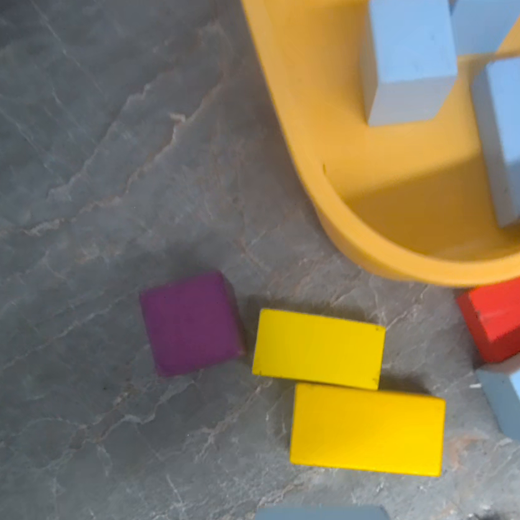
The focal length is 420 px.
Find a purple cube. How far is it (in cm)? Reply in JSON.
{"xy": [190, 312], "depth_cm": 14.3}
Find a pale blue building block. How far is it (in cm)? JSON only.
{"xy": [409, 56], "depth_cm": 15.1}
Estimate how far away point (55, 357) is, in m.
0.168
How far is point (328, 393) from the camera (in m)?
0.161
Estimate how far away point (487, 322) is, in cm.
16.6
